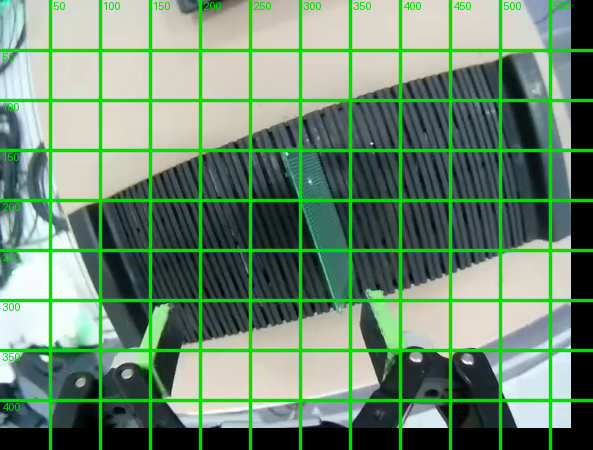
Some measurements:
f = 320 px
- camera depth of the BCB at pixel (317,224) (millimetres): 224
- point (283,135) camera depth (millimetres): 268
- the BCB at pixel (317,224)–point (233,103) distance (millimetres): 148
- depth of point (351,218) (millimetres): 276
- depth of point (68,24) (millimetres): 291
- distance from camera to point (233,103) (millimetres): 288
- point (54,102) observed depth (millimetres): 312
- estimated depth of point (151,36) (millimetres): 284
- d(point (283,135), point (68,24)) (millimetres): 333
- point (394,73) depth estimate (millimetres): 264
